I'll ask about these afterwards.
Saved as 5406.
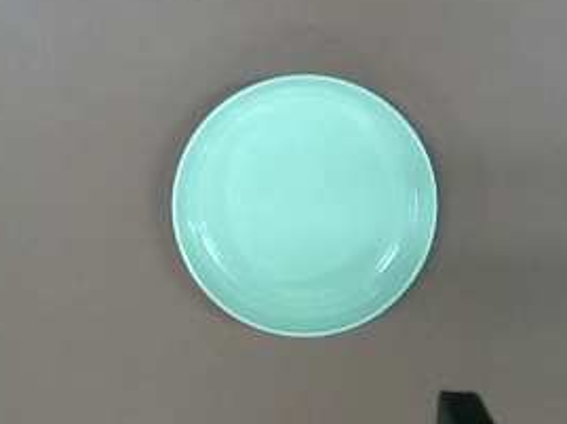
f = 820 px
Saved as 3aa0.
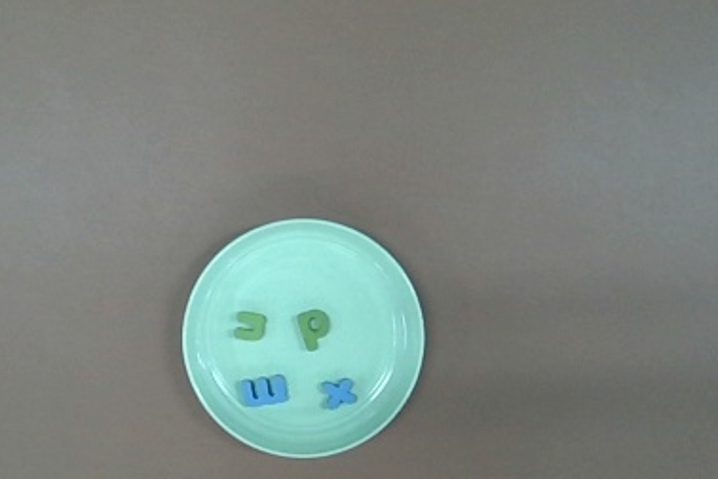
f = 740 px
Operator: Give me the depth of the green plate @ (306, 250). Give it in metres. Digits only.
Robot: 0.624
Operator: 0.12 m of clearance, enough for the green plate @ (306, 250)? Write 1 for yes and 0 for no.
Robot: 0
